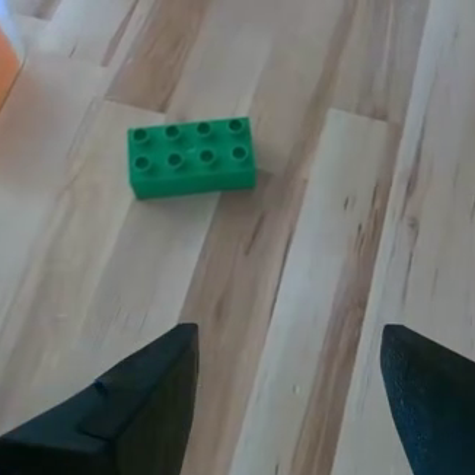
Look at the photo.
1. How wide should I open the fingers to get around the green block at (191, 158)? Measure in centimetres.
About 4 cm.
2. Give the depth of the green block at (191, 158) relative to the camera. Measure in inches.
About 9 in.
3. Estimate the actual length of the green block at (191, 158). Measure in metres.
About 0.06 m.
